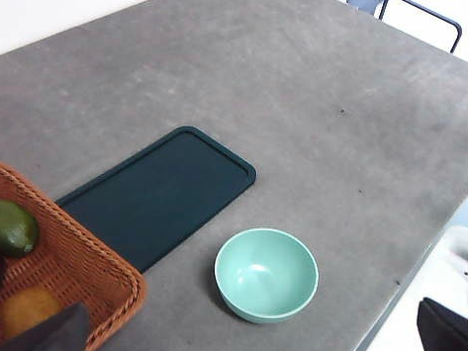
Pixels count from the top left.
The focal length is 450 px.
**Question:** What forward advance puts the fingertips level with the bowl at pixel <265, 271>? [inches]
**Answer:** 15.6 in

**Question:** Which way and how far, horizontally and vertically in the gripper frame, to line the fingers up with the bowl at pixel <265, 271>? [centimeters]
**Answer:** 1.3 cm right / 20.6 cm down

